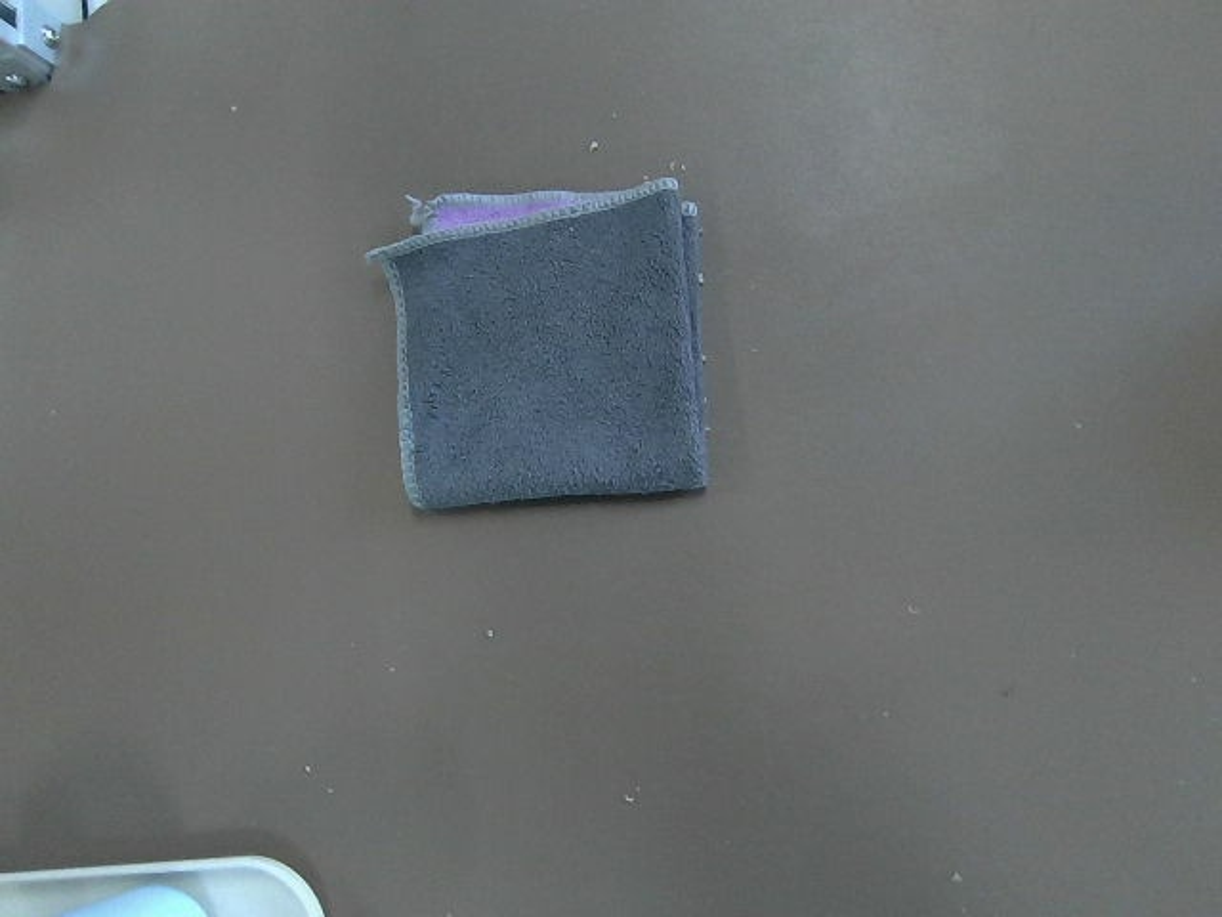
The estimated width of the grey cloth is 0.13 m.
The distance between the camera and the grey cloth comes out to 0.36 m.
